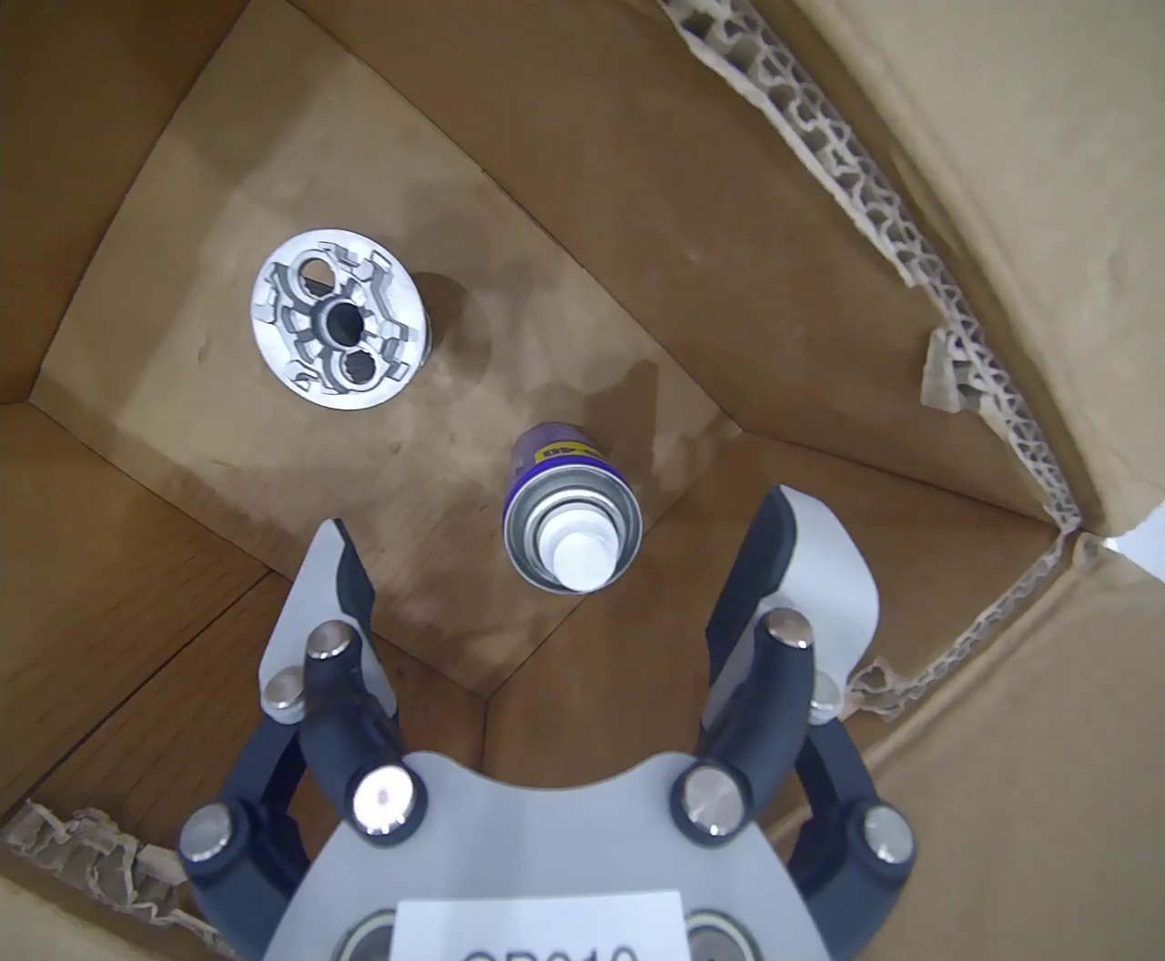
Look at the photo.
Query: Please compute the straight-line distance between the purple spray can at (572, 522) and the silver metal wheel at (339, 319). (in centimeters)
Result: 11.0
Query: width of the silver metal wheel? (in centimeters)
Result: 5.9
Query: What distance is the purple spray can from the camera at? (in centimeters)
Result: 12.1
